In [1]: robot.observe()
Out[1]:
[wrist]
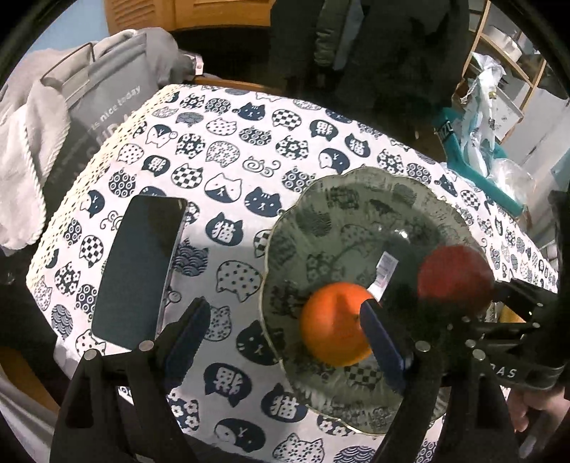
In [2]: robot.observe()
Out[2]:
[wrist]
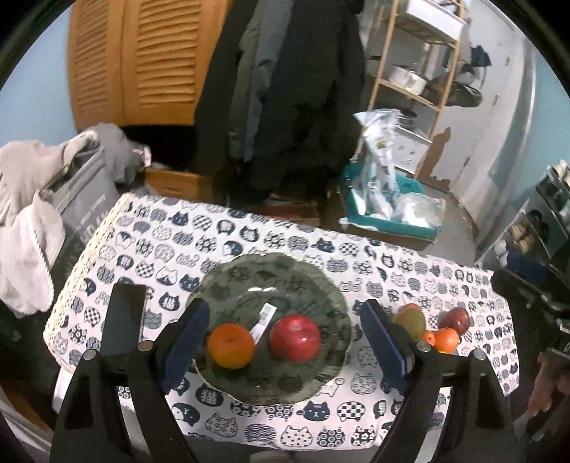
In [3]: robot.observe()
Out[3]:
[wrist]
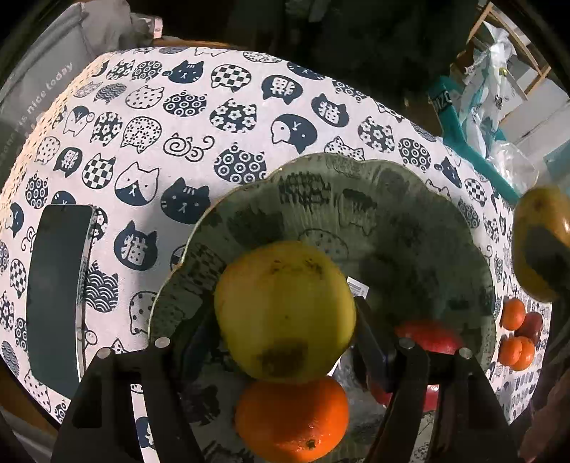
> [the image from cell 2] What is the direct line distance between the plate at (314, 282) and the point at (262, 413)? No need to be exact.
My estimate is 9 in.
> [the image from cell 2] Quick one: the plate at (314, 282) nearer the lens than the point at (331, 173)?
yes
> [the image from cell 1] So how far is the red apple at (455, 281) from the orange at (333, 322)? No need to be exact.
I get 4 in.
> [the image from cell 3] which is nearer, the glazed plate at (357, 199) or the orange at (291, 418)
The nearer one is the orange.
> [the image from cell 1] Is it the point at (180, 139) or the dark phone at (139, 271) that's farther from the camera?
That would be the point at (180, 139).
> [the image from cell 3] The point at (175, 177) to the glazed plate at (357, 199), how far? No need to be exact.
Best guess: 6 in.
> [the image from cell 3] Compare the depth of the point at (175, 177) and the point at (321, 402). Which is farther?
It's the point at (175, 177).
